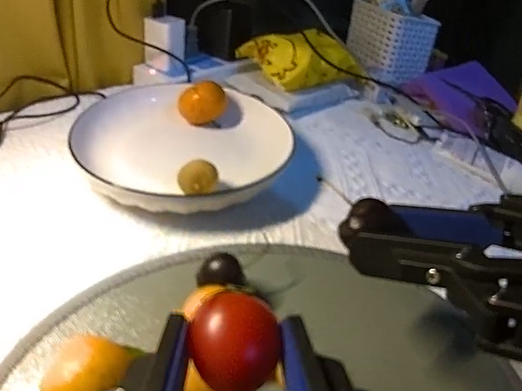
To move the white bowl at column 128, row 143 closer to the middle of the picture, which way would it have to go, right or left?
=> Right.
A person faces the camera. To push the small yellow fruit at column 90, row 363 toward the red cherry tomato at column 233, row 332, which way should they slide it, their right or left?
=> Left.
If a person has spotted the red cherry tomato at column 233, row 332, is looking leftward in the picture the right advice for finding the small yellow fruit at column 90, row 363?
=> Yes.
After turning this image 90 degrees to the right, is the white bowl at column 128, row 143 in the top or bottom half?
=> Top.
